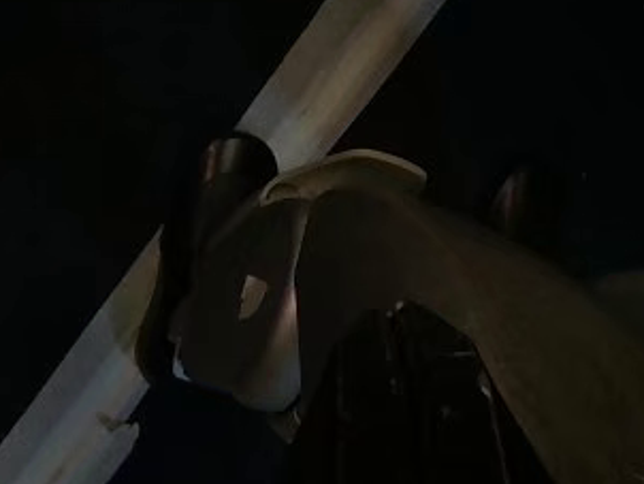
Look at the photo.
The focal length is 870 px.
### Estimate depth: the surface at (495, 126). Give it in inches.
28 in

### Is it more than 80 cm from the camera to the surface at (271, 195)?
no

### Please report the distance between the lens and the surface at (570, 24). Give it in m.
0.72 m

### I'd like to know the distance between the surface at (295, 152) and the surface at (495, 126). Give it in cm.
17 cm

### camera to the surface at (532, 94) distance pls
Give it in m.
0.72 m

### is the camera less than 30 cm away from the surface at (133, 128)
no

